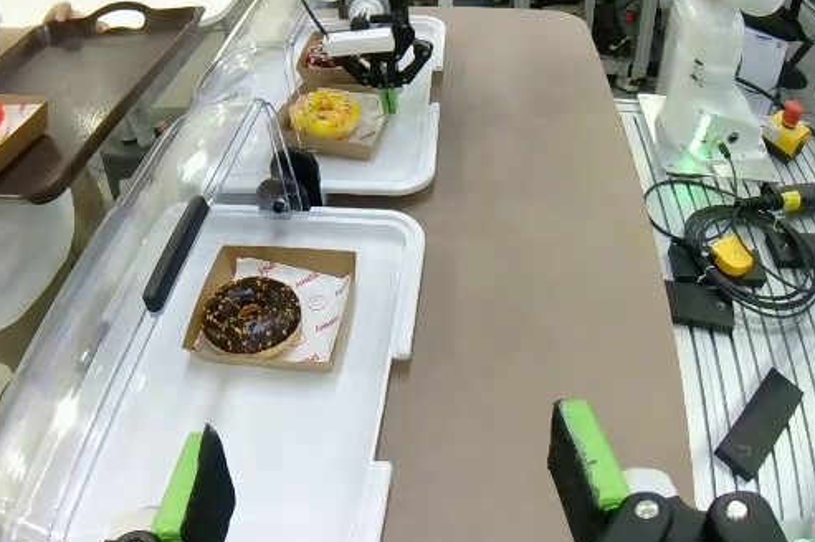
Quick one: is the chocolate donut at (253, 316) under 0.05 m wide?
Answer:
No
which of the yellow donut at (326, 113) and the white display tray at (300, 432) does the camera see from farther away
Answer:
The yellow donut
